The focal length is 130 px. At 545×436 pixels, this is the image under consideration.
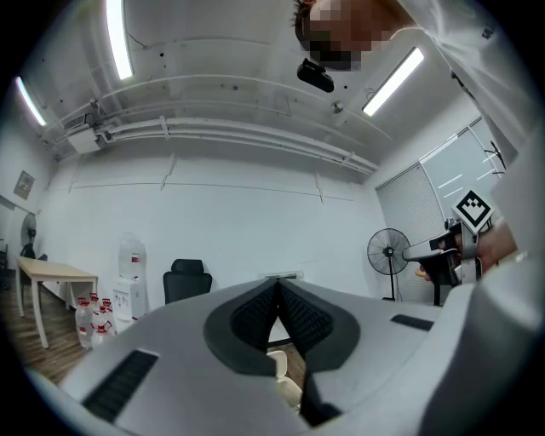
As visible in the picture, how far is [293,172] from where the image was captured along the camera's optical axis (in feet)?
7.204

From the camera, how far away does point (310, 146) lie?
1.899 metres

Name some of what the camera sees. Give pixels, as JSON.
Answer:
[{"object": "bin", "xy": [281, 376]}]

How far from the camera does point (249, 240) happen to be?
158.8cm

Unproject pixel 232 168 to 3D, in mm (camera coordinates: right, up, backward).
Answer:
(-655, 750, -1881)

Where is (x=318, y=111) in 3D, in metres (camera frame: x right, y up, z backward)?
(0.880, 2.110, -2.078)

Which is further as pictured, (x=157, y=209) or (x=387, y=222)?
(x=387, y=222)

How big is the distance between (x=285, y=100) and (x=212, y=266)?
2940 millimetres

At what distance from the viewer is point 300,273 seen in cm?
115.6

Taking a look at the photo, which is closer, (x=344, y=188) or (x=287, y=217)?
(x=287, y=217)

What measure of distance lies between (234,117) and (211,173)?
1309 millimetres

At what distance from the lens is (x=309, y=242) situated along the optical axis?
182.1 cm

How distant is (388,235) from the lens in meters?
1.800

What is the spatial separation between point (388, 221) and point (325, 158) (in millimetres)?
1807

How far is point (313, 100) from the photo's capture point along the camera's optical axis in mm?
1888

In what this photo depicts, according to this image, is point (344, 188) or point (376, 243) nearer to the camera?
point (376, 243)

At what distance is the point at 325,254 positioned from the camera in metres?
1.833

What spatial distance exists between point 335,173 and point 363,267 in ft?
6.519
